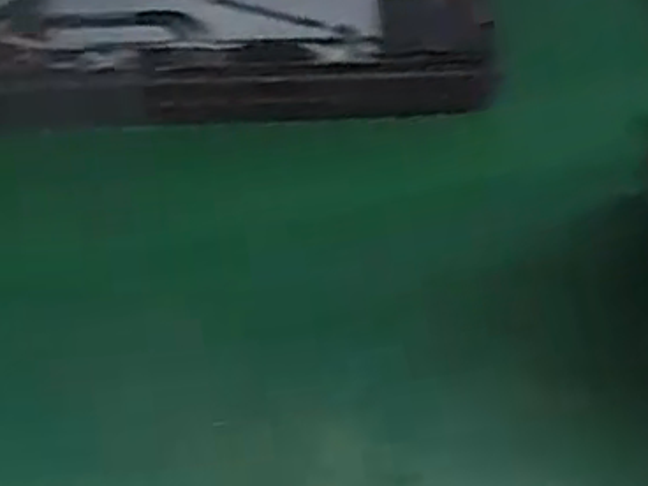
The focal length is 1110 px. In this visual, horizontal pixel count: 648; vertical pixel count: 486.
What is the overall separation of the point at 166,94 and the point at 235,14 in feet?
0.160

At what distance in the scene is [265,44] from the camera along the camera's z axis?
0.432m

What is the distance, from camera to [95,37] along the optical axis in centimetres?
42.6

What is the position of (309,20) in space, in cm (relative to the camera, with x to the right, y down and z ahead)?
(-0.7, -8.9, 44.1)

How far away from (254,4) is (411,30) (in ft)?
0.209

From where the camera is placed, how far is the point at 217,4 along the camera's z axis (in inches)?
17.46

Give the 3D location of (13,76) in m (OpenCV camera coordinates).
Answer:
(-0.119, -0.064, 0.415)

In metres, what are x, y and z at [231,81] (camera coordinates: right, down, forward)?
(-0.036, -0.062, 0.422)

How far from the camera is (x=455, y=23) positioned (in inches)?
17.28

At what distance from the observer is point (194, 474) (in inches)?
14.24

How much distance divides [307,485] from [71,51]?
0.188 meters

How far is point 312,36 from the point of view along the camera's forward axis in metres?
0.436

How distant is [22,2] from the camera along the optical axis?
0.433m

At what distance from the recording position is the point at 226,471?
36.3 cm

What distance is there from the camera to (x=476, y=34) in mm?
437
